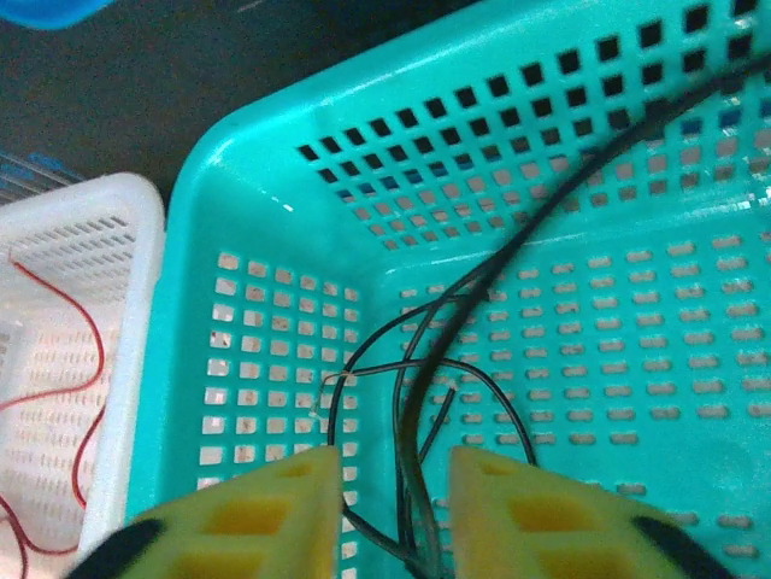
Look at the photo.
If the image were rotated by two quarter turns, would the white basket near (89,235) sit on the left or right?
Right

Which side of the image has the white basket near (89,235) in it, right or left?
Left

